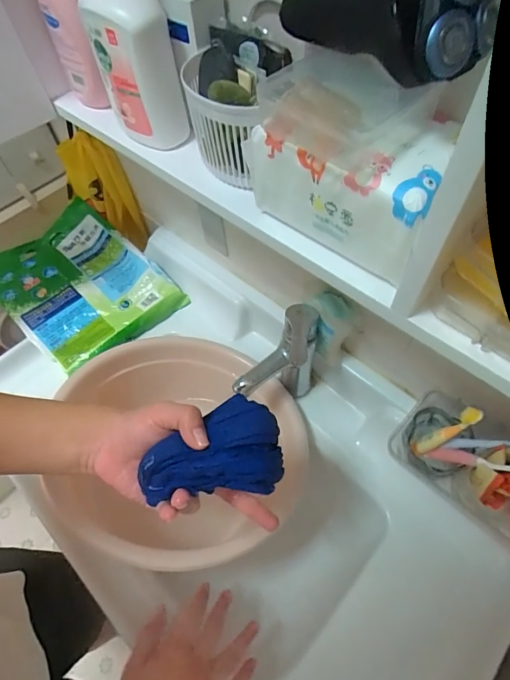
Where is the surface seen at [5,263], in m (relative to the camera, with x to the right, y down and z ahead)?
(-0.479, -0.147, 0.747)

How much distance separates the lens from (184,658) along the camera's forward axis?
41.4cm

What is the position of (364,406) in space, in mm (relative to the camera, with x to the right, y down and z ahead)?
(178, 109, 635)

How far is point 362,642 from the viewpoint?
1.586 ft

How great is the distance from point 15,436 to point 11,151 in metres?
0.712

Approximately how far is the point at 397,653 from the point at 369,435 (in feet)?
0.873

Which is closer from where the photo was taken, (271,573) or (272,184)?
(272,184)

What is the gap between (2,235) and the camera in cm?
85.4

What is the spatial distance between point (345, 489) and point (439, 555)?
0.476 feet

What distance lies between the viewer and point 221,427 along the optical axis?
332 millimetres

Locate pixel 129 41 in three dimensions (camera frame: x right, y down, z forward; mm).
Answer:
(-110, -261, 341)

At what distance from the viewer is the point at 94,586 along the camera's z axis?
49.9cm

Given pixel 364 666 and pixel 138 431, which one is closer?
pixel 138 431

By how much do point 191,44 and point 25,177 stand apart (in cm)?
64.3

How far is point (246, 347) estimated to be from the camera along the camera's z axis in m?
0.715

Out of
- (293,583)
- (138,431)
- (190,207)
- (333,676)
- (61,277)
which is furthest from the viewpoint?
(61,277)

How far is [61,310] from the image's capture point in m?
0.712

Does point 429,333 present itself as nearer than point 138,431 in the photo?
Yes

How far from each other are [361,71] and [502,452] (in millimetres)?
371

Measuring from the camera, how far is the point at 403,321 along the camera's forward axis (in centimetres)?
30.0

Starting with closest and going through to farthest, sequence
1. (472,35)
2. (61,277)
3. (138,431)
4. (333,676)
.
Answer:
(472,35) < (138,431) < (333,676) < (61,277)

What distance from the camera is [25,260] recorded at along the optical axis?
76.1 cm

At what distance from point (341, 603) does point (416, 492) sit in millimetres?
180
